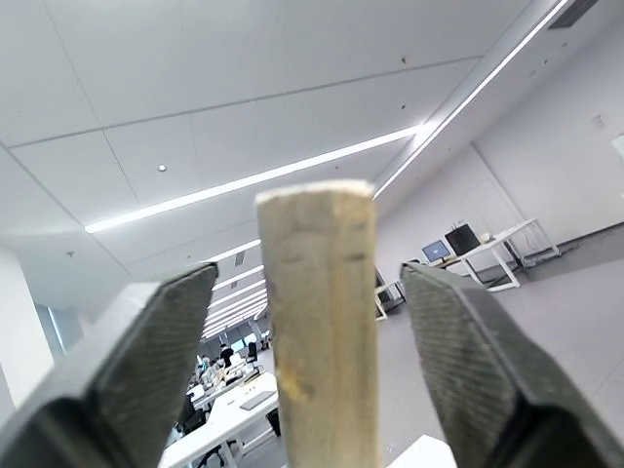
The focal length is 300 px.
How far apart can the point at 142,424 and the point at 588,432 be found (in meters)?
0.078

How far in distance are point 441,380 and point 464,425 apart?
1.1cm

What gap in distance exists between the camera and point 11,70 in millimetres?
1405

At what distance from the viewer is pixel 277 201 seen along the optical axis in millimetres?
80

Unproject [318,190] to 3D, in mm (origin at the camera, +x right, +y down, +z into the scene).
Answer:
(2, -16, 77)

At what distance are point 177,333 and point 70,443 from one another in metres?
0.029

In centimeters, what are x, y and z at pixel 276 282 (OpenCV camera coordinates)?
(-0.9, 0.9, 8.2)

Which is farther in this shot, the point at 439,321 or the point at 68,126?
the point at 68,126

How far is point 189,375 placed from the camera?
80 millimetres

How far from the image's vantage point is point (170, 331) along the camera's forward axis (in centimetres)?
7.1

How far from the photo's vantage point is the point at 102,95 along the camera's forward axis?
1.719 metres

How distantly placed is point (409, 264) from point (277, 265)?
0.040m

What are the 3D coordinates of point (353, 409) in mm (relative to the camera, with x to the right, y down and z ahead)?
(12, 43, 80)

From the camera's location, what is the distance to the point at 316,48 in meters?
2.104

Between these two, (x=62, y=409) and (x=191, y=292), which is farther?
(x=191, y=292)

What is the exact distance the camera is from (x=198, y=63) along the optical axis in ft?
5.938

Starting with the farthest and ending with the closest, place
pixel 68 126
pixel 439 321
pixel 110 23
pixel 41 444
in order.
pixel 68 126, pixel 110 23, pixel 439 321, pixel 41 444

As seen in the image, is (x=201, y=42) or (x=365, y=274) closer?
(x=365, y=274)

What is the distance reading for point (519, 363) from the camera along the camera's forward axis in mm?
52

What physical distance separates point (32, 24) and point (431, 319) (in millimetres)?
2049

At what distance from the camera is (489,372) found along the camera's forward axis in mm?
55

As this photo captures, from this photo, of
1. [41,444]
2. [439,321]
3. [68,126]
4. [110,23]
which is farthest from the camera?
[68,126]

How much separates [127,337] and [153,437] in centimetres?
2.4
